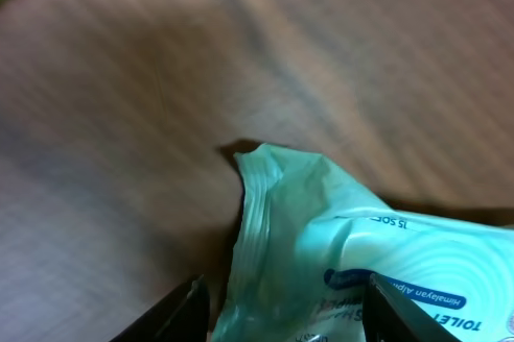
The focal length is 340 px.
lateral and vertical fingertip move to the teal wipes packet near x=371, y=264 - 26mm right, then 4mm up
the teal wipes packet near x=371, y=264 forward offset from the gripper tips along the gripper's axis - 7mm
